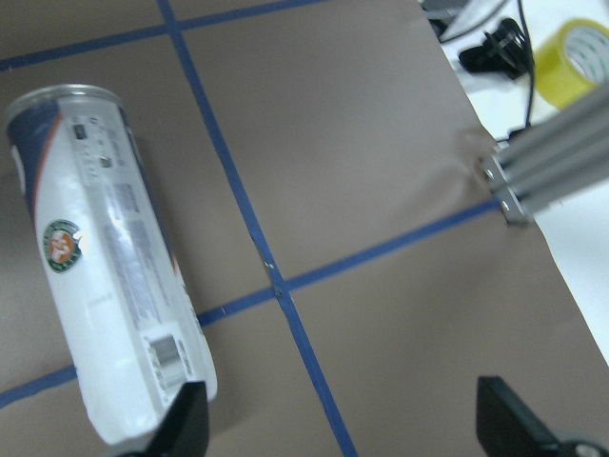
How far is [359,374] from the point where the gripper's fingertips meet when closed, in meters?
0.189

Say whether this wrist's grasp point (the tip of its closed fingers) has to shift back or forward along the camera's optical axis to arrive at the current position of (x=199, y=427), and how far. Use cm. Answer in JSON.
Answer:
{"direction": "back", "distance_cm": 2.6}

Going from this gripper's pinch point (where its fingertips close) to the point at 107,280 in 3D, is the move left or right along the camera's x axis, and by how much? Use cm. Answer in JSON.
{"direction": "left", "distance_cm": 12.7}

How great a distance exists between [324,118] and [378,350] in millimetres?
202

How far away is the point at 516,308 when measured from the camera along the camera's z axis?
0.382 meters

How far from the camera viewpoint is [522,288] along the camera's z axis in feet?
1.276

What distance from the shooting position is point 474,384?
357mm

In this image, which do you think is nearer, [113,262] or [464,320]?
[113,262]

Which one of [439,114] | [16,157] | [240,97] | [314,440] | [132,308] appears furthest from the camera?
[439,114]

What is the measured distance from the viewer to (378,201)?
38.0 cm

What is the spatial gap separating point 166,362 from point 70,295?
0.068 metres

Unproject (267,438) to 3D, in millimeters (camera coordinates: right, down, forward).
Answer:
(-27, 148, 315)

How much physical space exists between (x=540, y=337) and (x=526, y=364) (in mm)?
28

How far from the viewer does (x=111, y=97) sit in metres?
0.300

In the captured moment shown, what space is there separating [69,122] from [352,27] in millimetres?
272

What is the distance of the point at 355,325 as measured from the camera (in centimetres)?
34.9

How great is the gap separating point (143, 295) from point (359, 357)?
0.561ft

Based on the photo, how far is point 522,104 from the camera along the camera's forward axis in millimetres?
556

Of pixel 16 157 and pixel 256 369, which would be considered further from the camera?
pixel 256 369

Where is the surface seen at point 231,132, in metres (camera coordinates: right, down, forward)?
(-0.062, -0.081, 0.368)

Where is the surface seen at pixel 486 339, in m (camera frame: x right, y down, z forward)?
(0.151, 0.091, 0.369)

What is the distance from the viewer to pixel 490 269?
386mm

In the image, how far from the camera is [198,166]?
355 mm

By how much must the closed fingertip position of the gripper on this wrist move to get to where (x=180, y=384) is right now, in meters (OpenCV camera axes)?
(-0.084, 0.030, 0.091)

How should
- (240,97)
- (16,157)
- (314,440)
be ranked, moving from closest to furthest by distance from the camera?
1. (16,157)
2. (314,440)
3. (240,97)

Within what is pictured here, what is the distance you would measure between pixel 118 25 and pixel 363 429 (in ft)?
1.252

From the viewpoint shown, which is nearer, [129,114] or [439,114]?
[129,114]
